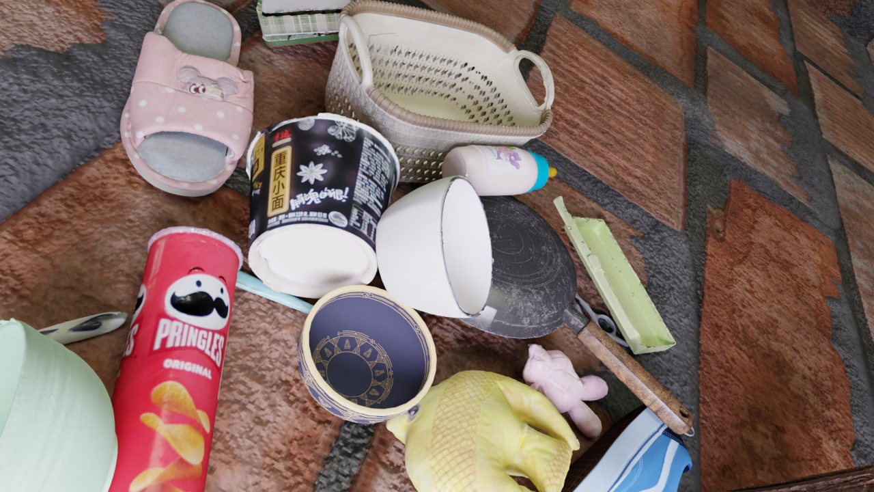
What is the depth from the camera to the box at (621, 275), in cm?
73.2
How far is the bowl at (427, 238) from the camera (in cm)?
51.7
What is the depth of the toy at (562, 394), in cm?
61.1
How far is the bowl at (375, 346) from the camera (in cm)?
51.5
